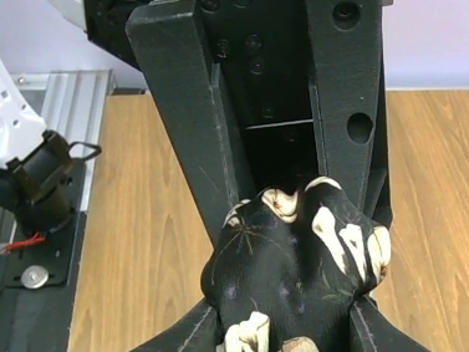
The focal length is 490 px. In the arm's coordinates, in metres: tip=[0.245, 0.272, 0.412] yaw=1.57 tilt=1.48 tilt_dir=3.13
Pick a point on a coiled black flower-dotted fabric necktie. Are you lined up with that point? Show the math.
Coiled black flower-dotted fabric necktie: at (294, 259)
Spot straight below the gripper: (287, 298)
Error right in the picture ≈ 0.000 m
Error up in the picture ≈ 0.001 m
Picture right, in the arm's axes = (cos(yaw), sin(yaw)) = (cos(1.57), sin(1.57)) = (0.001, 1.000)
Picture up, in the arm's axes = (-sin(yaw), cos(yaw)) = (-1.000, 0.001)
Move = error right × picture right + error up × picture up = 0.000 × (0.001, 1.000) + 0.001 × (-1.000, 0.001) = (-0.001, 0.000) m
Target = tip + move = (0.245, 0.272) + (-0.001, 0.000) = (0.244, 0.272) m
Length of the move = √((-0.001)² + 0.000²) = 0.001 m
Lined up (within 0.02 m)? 0.001 < 0.02, so yes
